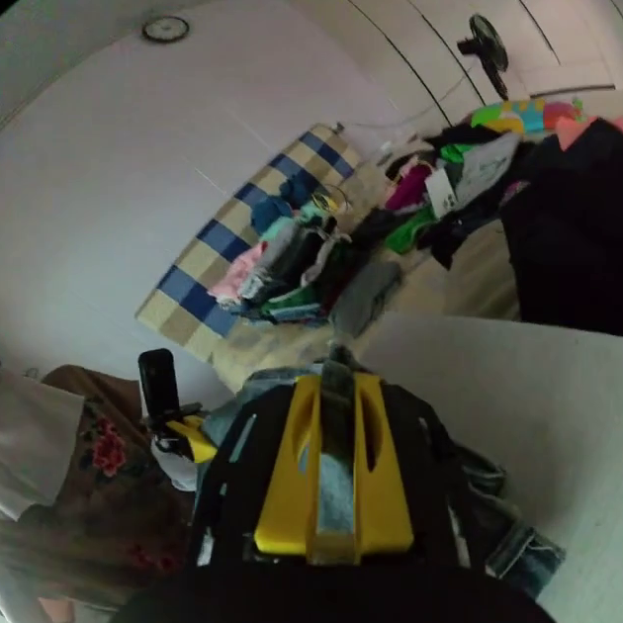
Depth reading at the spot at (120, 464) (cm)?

37.2 cm

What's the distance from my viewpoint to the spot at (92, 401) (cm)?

39.9 cm

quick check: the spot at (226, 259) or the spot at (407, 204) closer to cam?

the spot at (407, 204)

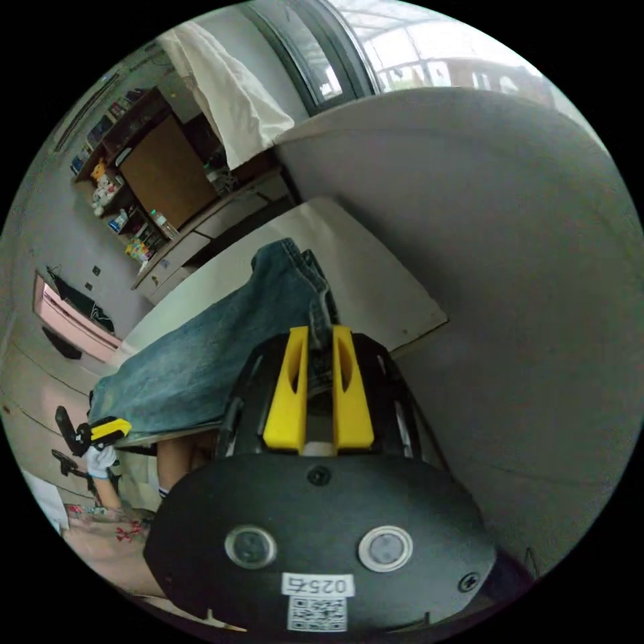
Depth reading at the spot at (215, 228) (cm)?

104.1 cm

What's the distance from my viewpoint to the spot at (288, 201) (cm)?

110.1 cm

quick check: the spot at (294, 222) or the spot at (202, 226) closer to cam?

the spot at (294, 222)

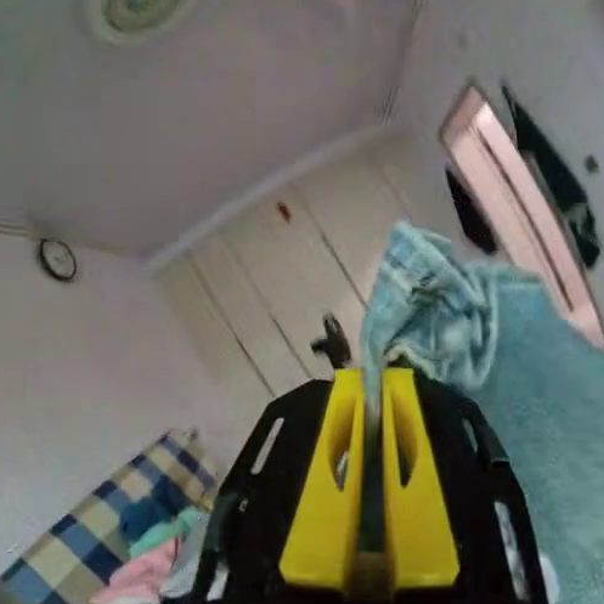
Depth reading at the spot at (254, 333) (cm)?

362.7 cm

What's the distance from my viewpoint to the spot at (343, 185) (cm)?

360.8 cm

